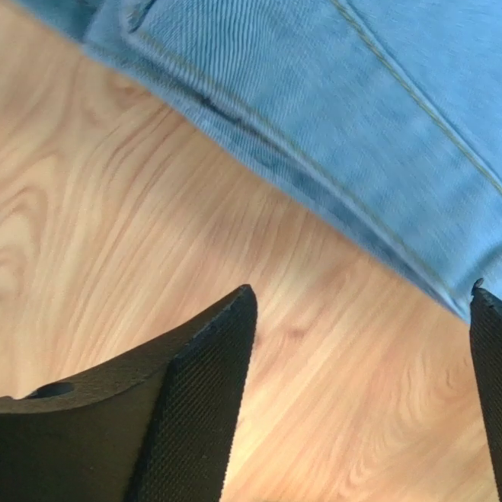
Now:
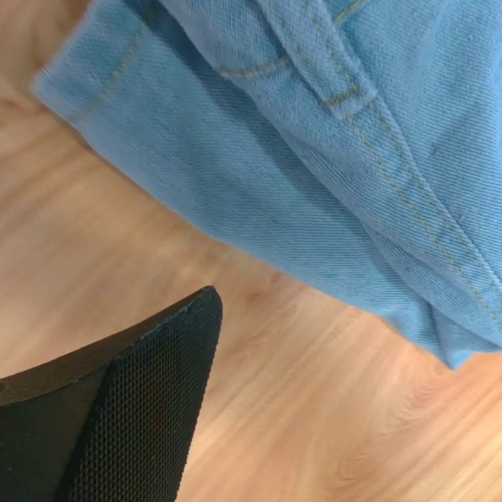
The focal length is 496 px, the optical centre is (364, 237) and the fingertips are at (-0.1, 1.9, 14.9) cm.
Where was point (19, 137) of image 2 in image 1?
[138, 115]
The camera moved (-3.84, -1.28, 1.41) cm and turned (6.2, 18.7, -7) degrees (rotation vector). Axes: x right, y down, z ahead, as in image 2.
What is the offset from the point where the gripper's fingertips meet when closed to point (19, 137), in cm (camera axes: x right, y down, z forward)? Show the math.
In image 1: (138, 115)
Lens distortion: small
Corrected for the turn = (138, 115) rotated by (-6.2, -18.7, 7) degrees = (-72, 106)
Disparity in x = -72 - 19 = -91 px
Pixels from centre = -72 - 364 = -436 px
Depth = (focal length · move right - pixels from centre · move ahead) / disparity = (496 · (-3.84) - (-436) · 1.41) / (-91) = (-1904.64 - (-614.76)) / (-91) = -1289.88 / (-91) = 14.2 cm
Right of the camera = (x - centre x) · depth / focal length = (19 - 364) · 14.2 / 496 = -9.9 cm
Down from the camera = (y - centre y) · depth / focal length = (137 - 237) · 14.2 / 496 = -2.9 cm
From the fingertips = (right, down, depth) - fingertips = (-9.9, -2.9, 14.2) - (-0.1, 1.9, 14.9) = (-9.8, -4.8, -0.7) cm
Between the fingers? no
